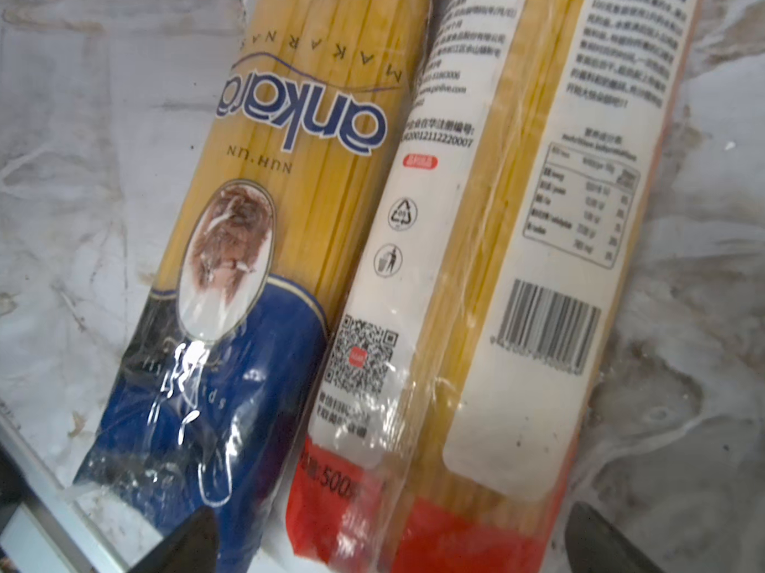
Would the gripper have to move left or right to meet the yellow spaghetti pack at column 451, row 399? Tell me briefly.
=> My answer: right.
how much further does the gripper need to advance to be level with the yellow spaghetti pack at column 451, row 399
(in cm) Tell me briefly.
=> Estimated 2.8 cm.
